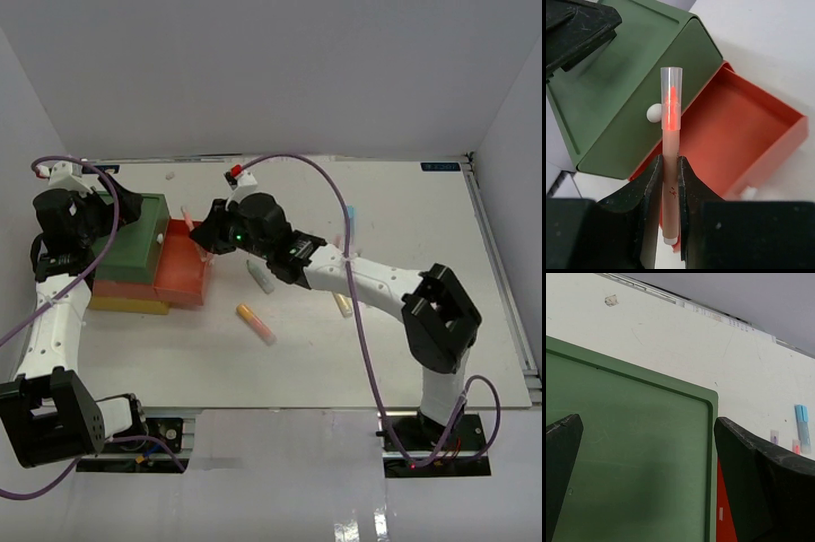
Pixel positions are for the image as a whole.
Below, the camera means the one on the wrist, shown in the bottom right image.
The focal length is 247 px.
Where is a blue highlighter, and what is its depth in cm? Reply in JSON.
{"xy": [802, 435], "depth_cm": 57.3}
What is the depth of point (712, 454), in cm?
18.1
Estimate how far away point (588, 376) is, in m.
0.164
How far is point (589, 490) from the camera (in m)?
0.143
